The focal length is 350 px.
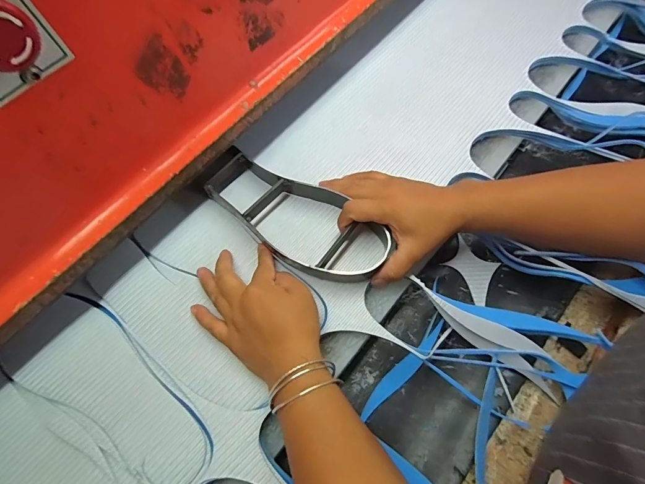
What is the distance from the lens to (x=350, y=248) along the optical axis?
0.400 meters

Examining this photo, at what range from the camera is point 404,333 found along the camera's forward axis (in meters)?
0.397

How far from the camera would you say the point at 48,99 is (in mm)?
252

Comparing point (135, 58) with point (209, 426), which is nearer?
point (135, 58)

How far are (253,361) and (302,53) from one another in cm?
35.3

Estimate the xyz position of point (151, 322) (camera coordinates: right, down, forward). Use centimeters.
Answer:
(-18.3, 8.7, 37.6)

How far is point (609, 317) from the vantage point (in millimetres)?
377

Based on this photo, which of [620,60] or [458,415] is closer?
[458,415]

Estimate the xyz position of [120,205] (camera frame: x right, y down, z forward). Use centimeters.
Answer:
(-19.6, -3.5, 34.0)

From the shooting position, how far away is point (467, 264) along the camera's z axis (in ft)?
1.398

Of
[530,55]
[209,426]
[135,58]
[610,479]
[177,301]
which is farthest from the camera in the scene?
[530,55]

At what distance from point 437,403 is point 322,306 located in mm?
156

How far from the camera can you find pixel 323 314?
1.212 ft

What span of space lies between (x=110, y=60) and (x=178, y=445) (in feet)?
1.099

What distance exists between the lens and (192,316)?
0.376 m

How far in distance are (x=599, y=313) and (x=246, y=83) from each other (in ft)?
1.525

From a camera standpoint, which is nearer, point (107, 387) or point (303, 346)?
point (303, 346)

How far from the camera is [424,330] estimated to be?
39.7 cm

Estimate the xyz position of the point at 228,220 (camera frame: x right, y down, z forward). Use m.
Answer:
(-0.114, -0.026, 0.421)

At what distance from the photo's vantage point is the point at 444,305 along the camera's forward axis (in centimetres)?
36.7

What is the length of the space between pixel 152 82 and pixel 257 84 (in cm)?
12.4

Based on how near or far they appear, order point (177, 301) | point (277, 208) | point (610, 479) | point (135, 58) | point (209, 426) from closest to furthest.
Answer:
1. point (610, 479)
2. point (135, 58)
3. point (209, 426)
4. point (177, 301)
5. point (277, 208)

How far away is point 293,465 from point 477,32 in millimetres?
607
